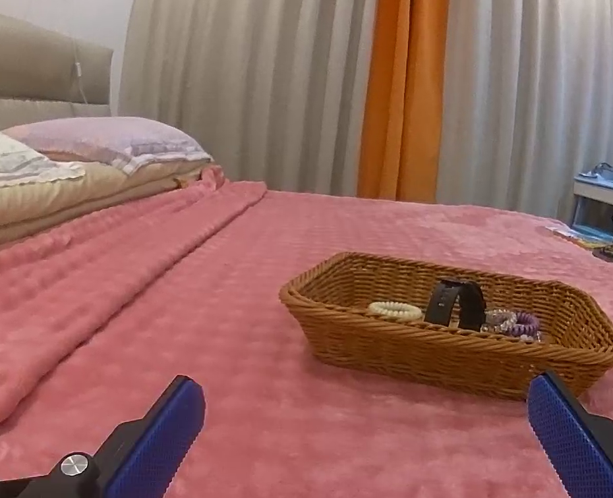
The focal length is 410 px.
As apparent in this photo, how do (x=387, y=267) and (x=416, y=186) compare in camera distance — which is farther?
(x=416, y=186)

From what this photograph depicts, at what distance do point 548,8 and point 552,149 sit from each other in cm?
89.6

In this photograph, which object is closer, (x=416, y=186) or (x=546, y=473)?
(x=546, y=473)

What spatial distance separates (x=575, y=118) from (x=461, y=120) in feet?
2.422

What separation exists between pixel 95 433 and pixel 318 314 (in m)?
0.186

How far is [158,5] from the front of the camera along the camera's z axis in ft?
6.353

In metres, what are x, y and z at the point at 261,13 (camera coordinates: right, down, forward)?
(-0.283, -1.260, 1.916)

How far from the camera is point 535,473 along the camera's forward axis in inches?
7.67

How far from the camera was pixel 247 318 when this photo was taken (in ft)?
1.383

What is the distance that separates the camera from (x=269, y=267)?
0.592 metres

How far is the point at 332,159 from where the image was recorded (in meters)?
2.051

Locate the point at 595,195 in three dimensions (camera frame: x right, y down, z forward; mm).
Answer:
(1529, -306, 1761)

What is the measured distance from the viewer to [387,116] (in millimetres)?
2005

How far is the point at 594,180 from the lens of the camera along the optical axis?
5.838 feet

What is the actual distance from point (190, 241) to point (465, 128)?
181.0 cm

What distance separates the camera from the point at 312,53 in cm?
195.4

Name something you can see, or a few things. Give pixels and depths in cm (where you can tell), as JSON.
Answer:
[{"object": "black watch band", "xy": [457, 304]}, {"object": "brown wicker basket", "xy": [460, 357], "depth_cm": 28.1}, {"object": "pink blanket", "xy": [302, 489], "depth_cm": 19.9}, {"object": "purple coil tie", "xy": [526, 322]}, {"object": "cream coil hair tie", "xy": [395, 311]}]

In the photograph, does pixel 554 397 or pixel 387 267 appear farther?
pixel 387 267
